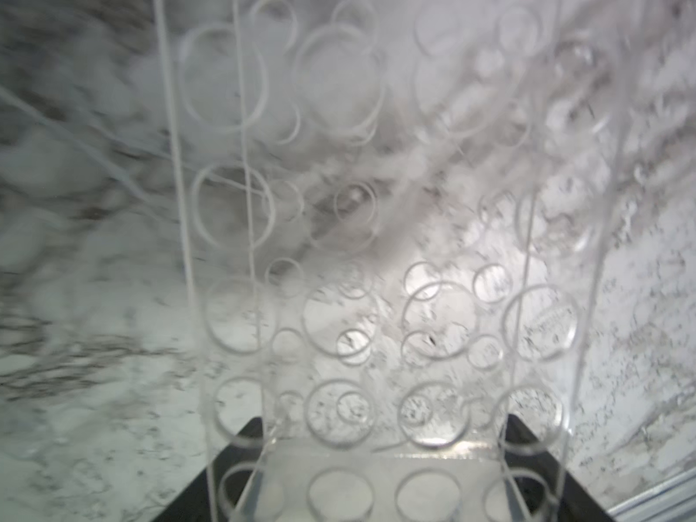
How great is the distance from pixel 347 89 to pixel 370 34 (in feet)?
0.06

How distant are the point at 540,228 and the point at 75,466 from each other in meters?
0.27

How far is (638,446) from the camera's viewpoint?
0.646 ft

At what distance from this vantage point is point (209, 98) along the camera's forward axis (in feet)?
0.38

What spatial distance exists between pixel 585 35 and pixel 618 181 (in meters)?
0.07

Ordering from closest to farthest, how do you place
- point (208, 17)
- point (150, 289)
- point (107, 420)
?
point (208, 17) → point (150, 289) → point (107, 420)

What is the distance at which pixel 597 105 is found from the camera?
0.12m

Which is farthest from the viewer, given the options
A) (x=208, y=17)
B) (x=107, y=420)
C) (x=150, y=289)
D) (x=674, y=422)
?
(x=674, y=422)

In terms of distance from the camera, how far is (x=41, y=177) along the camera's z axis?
0.12 m

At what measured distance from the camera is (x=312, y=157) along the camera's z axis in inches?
4.89

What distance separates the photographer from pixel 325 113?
0.12m

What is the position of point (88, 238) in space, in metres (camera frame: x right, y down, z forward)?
(-0.104, -0.008, 0.131)

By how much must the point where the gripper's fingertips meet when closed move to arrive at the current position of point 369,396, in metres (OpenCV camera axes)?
(0.003, 0.018, 0.070)

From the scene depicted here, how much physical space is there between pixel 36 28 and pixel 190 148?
5.2cm

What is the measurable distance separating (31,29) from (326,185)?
10.4 centimetres

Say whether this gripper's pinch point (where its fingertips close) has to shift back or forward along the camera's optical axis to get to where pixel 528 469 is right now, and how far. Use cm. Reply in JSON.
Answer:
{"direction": "back", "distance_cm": 2.5}

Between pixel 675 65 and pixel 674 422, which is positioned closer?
pixel 675 65

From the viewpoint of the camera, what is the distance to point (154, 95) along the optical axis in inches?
4.56

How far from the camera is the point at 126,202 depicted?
127 millimetres

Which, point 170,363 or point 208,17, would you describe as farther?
point 170,363

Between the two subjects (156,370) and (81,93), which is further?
(156,370)

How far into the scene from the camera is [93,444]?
6.45 inches

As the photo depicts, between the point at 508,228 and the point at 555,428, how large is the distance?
0.14 metres

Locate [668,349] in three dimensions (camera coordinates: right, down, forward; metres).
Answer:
(0.210, 0.054, 0.168)

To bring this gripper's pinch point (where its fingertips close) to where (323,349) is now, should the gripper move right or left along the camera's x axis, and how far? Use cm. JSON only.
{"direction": "left", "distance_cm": 2.1}

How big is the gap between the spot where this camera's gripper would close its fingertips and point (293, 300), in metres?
0.07

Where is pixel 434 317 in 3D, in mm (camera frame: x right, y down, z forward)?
(47, 29, 151)
